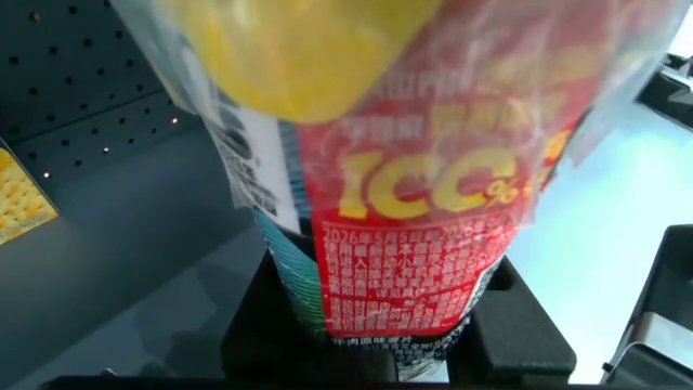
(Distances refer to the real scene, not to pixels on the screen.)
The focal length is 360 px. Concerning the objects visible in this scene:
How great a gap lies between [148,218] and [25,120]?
11.9cm

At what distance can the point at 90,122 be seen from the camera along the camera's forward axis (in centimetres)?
30.8

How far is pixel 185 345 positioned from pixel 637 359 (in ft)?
1.37

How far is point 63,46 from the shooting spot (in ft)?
0.89

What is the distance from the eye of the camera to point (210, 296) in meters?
0.26

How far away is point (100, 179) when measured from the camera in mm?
318

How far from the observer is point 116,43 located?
29.4cm

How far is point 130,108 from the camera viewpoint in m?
0.33

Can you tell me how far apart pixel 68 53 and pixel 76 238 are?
0.15m

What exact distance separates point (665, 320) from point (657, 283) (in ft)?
0.15

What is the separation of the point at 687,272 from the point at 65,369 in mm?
572

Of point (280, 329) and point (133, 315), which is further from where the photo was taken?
point (133, 315)

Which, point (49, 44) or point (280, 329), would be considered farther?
point (49, 44)

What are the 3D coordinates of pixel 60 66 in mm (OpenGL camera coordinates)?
(-225, 105, -276)

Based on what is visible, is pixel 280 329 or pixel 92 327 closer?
pixel 280 329

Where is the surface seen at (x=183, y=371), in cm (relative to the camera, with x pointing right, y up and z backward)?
(-10.3, -10.9, -22.3)

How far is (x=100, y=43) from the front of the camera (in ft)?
0.94

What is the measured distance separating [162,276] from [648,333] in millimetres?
451

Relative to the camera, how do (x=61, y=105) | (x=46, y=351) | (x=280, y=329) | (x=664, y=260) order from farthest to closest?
(x=664, y=260) → (x=61, y=105) → (x=46, y=351) → (x=280, y=329)

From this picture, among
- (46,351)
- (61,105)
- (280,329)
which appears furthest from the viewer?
(61,105)

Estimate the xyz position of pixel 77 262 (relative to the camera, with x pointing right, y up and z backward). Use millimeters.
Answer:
(-201, -47, -263)

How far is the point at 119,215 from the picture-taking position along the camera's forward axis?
0.30 metres

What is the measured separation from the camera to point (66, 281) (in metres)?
0.25
